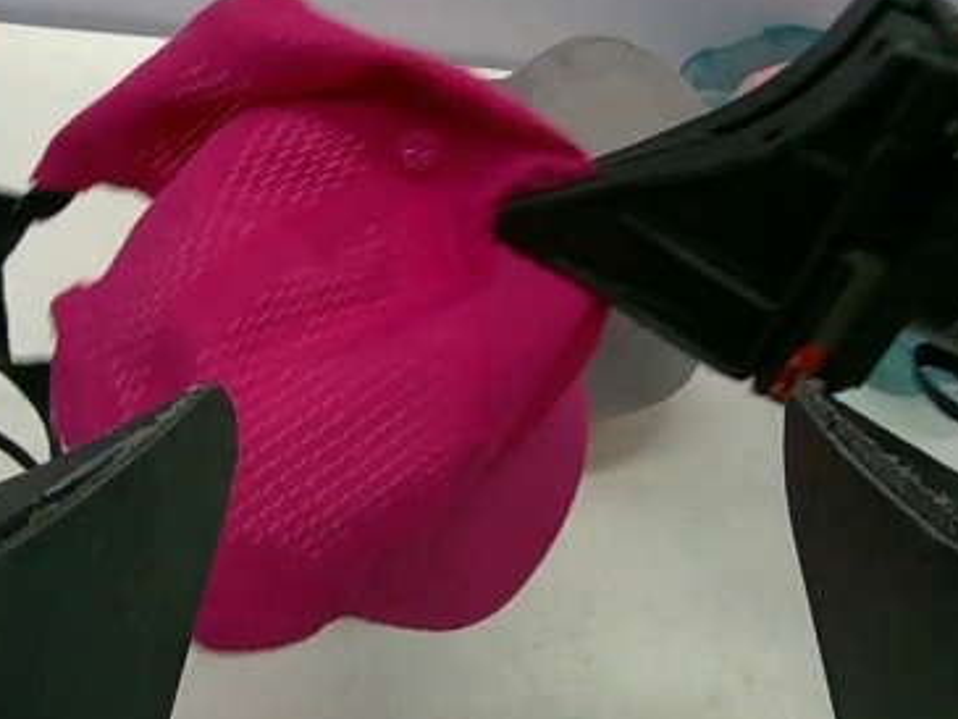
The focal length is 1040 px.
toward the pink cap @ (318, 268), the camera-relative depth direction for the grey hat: closer
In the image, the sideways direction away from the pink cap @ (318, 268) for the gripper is right.
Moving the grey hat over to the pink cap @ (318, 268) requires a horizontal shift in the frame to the left.
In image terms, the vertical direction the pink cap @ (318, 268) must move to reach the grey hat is up.
